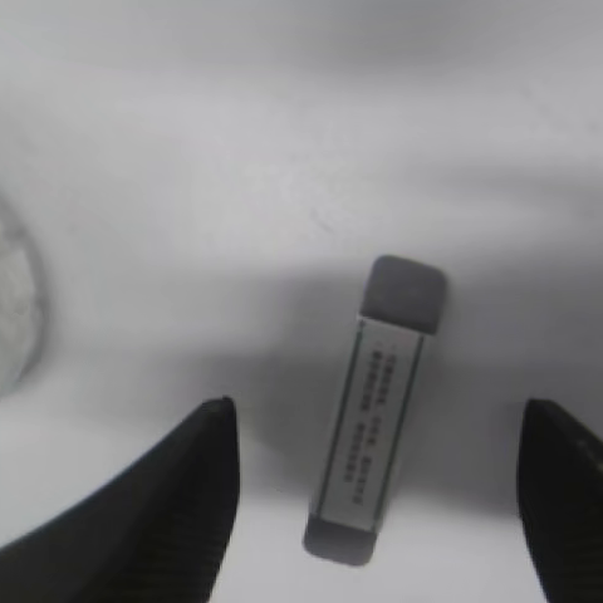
- Longest visible extent of the grey-tipped white eraser at 376,421?
- 0.065 m
- Can you estimate how wide the grey-tipped white eraser at 376,421 actually is?
- 0.013 m
